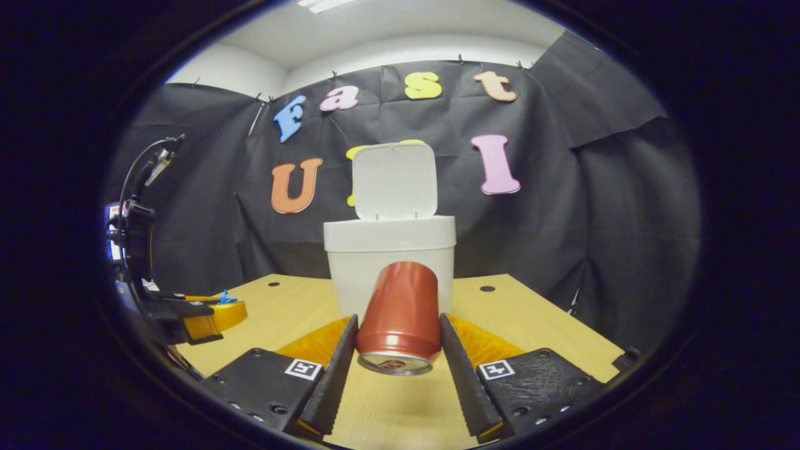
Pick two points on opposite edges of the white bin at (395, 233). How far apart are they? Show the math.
Actual span ≈ 18.2 cm
Edge pixels: (323, 237), (454, 224)
Span in pixels = √((454 - 323)² + (237 - 224)²) = 132 px
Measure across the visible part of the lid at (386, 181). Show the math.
Actual span ≈ 19.0 cm
Edge pixels: (353, 183), (436, 179)
Span in pixels = √((436 - 353)² + (183 - 179)²) = 83 px
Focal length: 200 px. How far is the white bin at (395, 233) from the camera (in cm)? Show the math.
Depth = focal length · actual span / span in pixels = 200 · 18.2 / 132 = 27.6 cm
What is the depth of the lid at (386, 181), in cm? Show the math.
Depth = focal length · actual span / span in pixels = 200 · 19.0 / 83 = 45.8 cm
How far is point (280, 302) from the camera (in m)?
0.545
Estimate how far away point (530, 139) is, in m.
0.660
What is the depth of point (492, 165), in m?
0.701
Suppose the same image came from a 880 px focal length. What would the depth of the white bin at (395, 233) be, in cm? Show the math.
Depth = focal length · actual span / span in pixels = 880 · 18.2 / 132 = 121.3 cm
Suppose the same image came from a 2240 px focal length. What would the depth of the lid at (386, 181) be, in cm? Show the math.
Depth = focal length · actual span / span in pixels = 2240 · 19.0 / 83 = 512.8 cm
